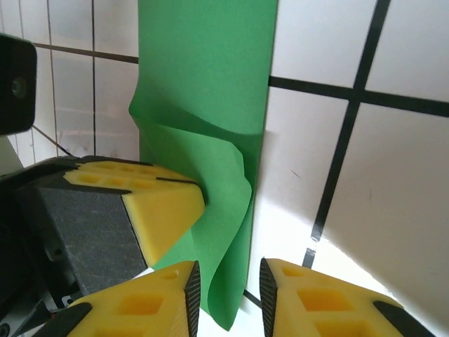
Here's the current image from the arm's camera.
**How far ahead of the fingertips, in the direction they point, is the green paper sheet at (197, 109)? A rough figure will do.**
3 in

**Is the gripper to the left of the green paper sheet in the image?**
No

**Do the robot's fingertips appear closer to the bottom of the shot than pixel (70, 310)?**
No

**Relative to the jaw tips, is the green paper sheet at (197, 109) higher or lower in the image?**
Higher

